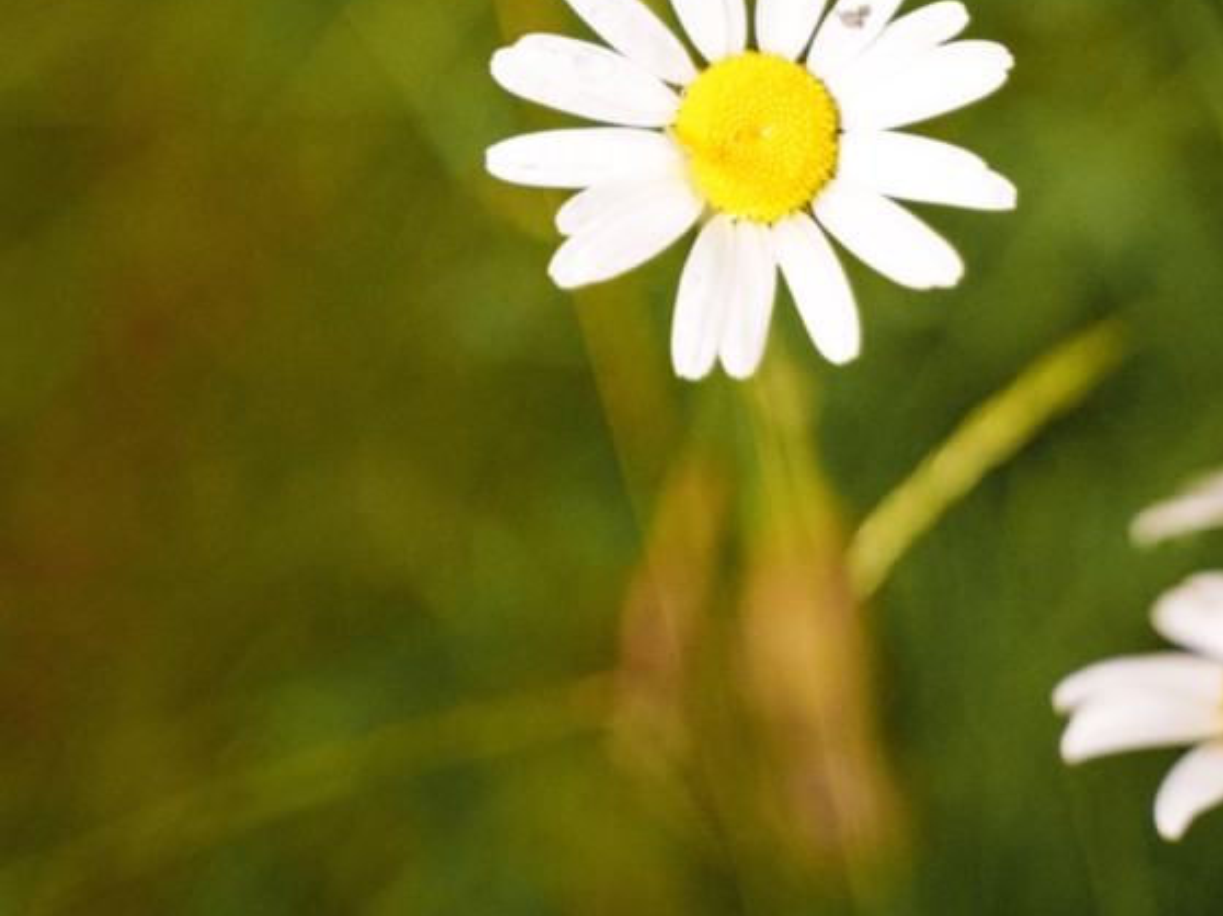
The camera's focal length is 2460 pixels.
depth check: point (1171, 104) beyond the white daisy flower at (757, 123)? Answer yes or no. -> Yes
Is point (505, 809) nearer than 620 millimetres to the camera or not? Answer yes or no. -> Yes
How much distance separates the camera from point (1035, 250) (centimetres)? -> 25.0 centimetres
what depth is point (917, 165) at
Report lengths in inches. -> 5.8 inches
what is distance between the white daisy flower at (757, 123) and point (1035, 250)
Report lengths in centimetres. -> 10.4 centimetres
